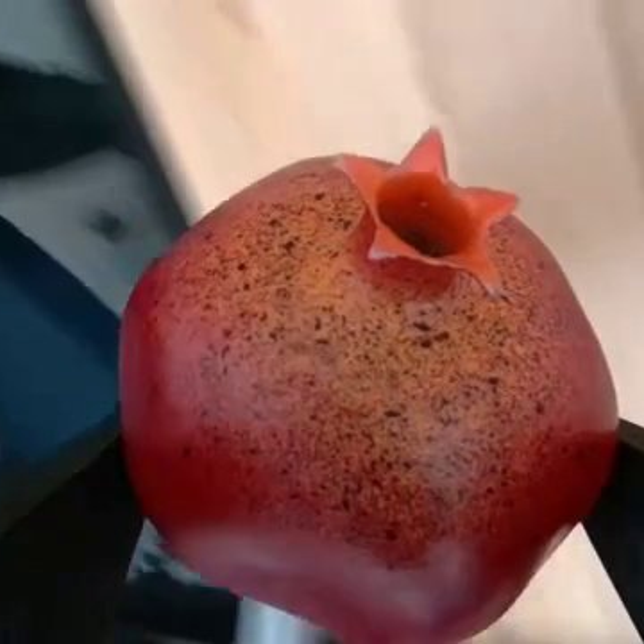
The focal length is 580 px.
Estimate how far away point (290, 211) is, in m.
0.07
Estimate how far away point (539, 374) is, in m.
0.07
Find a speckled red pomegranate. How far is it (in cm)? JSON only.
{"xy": [369, 394], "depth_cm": 6.8}
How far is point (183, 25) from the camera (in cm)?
17.9
